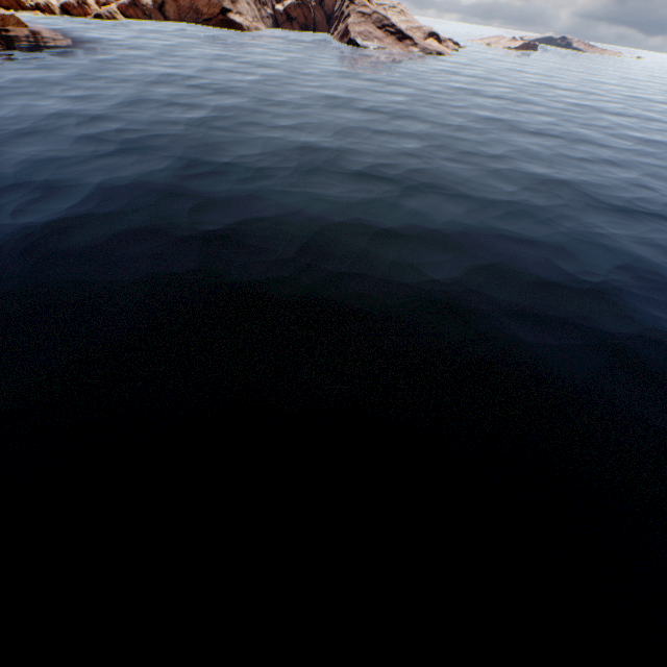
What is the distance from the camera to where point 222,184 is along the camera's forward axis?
20.8 meters

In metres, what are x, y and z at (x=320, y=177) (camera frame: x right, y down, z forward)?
(-0.91, -10.85, 23.22)

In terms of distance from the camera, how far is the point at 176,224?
55.9ft

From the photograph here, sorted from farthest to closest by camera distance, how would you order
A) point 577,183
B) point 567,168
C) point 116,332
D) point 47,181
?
point 567,168 → point 577,183 → point 47,181 → point 116,332

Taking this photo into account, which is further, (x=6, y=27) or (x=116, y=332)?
(x=6, y=27)

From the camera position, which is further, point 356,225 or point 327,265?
point 356,225

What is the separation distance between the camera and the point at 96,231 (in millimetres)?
15891

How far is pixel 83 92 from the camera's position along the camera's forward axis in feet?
105

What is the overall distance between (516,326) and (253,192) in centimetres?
1649

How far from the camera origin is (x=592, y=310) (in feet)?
50.6

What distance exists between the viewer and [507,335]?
44.5ft

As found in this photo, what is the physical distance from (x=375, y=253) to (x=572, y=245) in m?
12.4

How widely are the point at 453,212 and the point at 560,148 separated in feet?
78.8

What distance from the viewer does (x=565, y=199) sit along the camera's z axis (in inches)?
978

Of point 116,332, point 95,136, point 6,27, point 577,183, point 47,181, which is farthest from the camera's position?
point 6,27

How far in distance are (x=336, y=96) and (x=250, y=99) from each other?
450 inches

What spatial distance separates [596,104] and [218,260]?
7541 centimetres

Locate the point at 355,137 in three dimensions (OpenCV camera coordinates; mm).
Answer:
(2060, -18058, 30656)

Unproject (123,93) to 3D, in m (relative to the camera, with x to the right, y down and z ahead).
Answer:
(-20.92, -23.93, 33.22)

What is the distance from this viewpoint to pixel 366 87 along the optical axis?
4825 cm

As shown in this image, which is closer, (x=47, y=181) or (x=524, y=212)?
(x=47, y=181)

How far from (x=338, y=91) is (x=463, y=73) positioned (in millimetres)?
42242

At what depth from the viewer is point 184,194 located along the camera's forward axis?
1945 cm
